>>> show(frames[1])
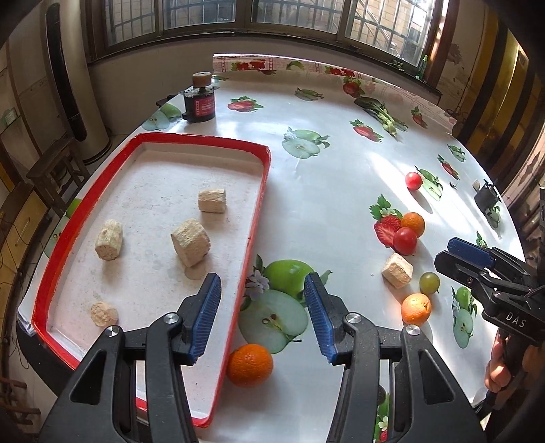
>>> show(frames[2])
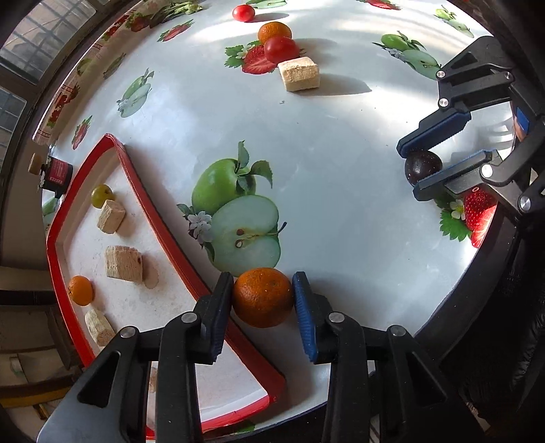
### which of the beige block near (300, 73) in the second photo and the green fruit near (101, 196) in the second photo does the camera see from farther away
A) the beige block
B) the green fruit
B) the green fruit

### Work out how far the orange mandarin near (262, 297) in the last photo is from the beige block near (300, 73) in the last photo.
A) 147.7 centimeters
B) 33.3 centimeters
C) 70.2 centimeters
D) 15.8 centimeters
D) 15.8 centimeters

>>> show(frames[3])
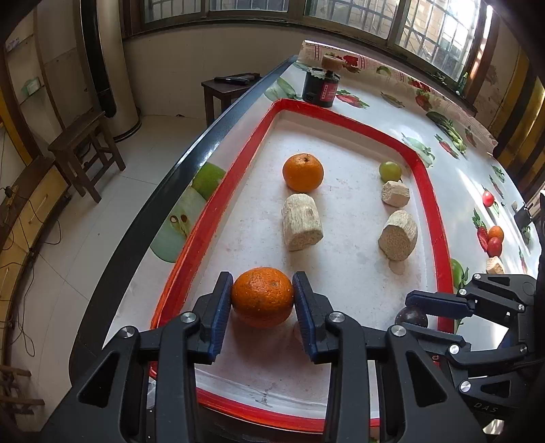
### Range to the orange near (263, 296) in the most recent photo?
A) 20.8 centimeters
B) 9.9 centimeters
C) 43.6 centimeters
B) 9.9 centimeters

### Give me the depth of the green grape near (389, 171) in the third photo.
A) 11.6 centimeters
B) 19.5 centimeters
B) 19.5 centimeters

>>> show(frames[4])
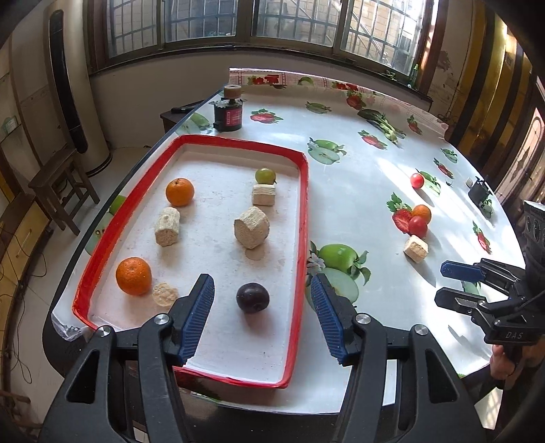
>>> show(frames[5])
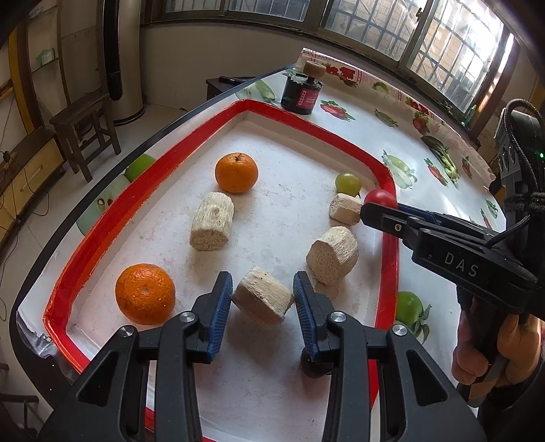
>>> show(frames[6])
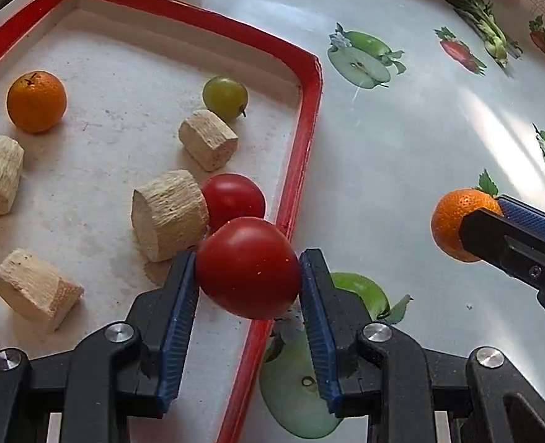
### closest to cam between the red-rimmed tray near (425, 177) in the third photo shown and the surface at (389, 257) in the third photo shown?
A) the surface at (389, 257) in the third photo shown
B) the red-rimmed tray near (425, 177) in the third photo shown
A) the surface at (389, 257) in the third photo shown

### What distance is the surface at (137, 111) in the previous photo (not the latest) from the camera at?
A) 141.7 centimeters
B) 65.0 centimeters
A) 141.7 centimeters

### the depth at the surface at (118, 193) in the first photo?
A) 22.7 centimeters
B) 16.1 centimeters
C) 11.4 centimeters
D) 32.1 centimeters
A) 22.7 centimeters

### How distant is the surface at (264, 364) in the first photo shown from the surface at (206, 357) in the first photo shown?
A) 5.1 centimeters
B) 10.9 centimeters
A) 5.1 centimeters

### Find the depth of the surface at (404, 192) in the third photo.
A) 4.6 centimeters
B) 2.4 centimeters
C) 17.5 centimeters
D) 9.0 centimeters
C) 17.5 centimeters

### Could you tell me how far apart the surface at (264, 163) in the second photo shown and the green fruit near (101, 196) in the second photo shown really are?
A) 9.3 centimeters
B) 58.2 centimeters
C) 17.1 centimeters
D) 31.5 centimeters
C) 17.1 centimeters

